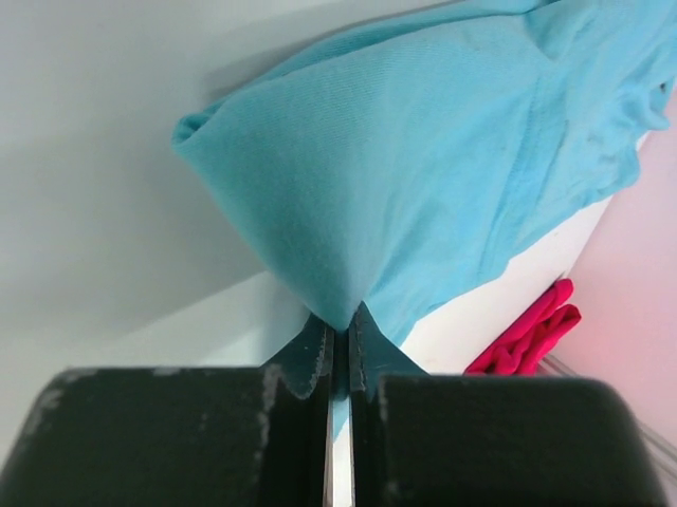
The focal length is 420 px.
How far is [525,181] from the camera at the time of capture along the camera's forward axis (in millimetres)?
257

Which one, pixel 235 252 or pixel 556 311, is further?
pixel 556 311

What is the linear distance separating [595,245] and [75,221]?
21.40 inches

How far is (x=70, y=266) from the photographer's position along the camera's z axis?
0.101m

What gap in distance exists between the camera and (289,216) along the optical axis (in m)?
0.137

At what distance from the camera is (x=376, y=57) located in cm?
13.2

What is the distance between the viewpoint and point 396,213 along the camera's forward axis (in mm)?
183

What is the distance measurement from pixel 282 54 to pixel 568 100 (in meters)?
0.189

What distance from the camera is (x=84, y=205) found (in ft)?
0.313

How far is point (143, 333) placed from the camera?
0.128 metres

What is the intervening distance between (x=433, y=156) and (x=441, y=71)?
3.9 cm

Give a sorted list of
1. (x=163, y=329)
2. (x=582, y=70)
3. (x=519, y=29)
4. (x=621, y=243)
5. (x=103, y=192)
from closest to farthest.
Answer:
(x=103, y=192)
(x=163, y=329)
(x=519, y=29)
(x=582, y=70)
(x=621, y=243)

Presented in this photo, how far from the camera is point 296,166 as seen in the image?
131 mm

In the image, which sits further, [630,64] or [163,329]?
[630,64]

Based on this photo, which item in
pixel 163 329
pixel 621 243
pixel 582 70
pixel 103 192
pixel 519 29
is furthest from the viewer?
pixel 621 243

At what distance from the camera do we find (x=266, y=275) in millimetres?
150

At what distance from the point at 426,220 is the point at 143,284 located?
0.435ft

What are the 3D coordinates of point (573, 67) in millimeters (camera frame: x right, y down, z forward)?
(123, -101, 219)

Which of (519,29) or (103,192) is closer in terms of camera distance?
(103,192)

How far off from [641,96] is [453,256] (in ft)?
0.731

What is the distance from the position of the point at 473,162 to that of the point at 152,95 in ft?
0.521

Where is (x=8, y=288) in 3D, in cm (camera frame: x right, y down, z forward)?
(-7.7, 0.8, 9.5)

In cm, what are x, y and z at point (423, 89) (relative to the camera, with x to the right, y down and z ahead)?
(3.0, -6.3, 15.4)
